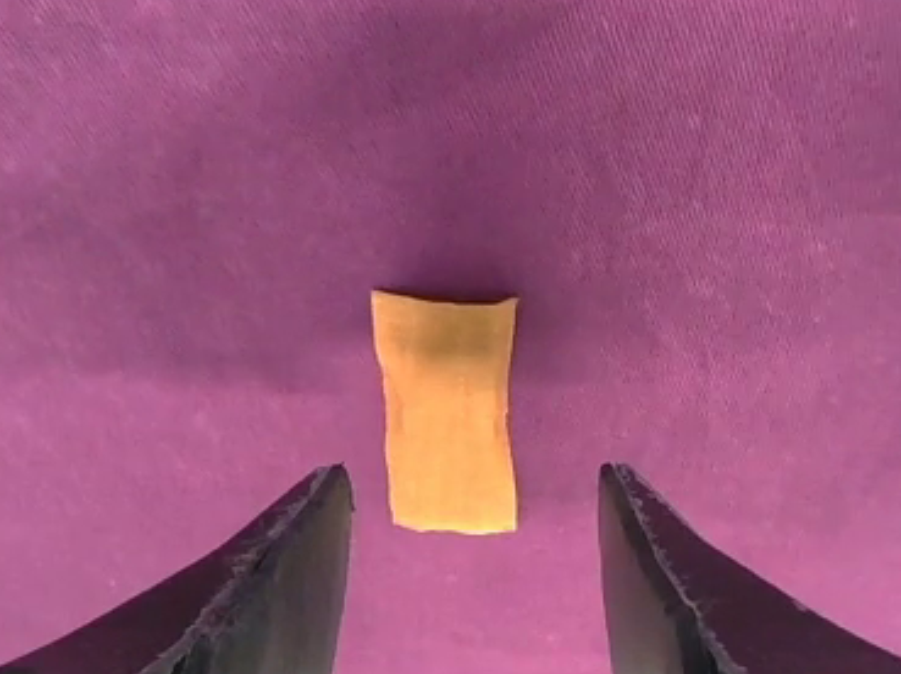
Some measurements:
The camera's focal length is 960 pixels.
Query: Planning a pinch grasp: is the small orange-brown strip narrower than the 2 inches finger gap? Answer in JSON.
Result: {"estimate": true}
